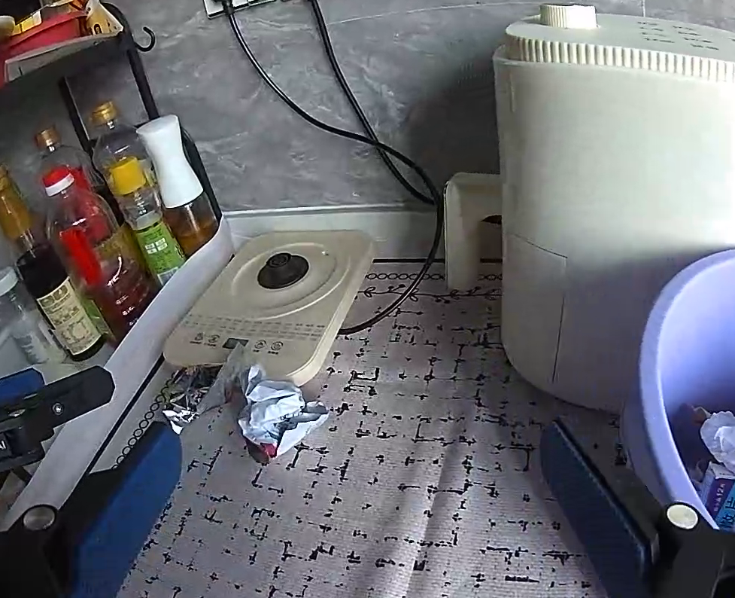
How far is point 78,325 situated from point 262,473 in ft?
0.991

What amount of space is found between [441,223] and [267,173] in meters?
0.243

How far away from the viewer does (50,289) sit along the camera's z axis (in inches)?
16.63

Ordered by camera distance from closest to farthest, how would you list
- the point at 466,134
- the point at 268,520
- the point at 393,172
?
1. the point at 268,520
2. the point at 466,134
3. the point at 393,172

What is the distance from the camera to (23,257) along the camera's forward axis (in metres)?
0.401

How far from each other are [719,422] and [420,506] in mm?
194

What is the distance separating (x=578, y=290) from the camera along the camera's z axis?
0.823 feet

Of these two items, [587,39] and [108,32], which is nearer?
[587,39]

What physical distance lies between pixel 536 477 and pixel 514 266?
0.473 ft

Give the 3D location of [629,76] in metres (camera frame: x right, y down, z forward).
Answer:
(0.118, -0.099, 0.166)

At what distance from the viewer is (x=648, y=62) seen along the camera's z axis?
0.160 m

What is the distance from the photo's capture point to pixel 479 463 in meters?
0.302

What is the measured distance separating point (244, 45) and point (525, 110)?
0.340m

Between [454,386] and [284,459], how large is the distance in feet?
0.476

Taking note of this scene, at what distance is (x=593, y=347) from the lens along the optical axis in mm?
268

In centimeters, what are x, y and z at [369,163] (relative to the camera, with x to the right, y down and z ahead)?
(0.3, -14.6, 48.5)

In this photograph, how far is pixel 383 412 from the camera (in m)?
0.355

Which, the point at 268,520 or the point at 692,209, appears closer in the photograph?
the point at 692,209

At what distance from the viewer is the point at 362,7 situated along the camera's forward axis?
0.374m

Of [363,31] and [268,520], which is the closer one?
[268,520]

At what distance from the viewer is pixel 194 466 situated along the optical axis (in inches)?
13.44

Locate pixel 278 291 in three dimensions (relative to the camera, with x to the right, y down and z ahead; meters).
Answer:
(-0.090, -0.007, 0.461)

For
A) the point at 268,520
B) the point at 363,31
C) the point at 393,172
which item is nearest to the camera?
the point at 268,520
